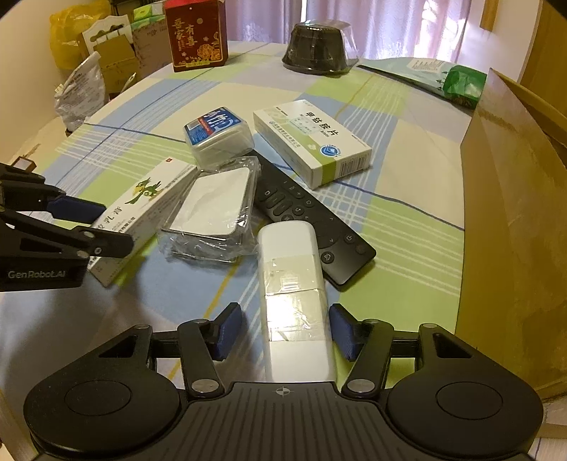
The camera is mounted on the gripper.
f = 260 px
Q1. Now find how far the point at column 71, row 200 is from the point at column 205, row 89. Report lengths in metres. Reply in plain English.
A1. The point at column 71, row 200 lies at a distance from the point at column 205, row 89 of about 0.31 m.

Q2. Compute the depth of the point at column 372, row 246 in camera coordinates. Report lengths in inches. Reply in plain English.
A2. The camera is separated from the point at column 372, row 246 by 8 in.

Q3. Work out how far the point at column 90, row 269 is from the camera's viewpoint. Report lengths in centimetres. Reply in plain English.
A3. Seen from the camera, the point at column 90, row 269 lies at a depth of 15 cm.

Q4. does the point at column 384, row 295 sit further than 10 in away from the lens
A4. No

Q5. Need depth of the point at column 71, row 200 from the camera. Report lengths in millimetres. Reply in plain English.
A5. The point at column 71, row 200 lies at roughly 152 mm from the camera.

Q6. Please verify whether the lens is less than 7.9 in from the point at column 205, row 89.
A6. No

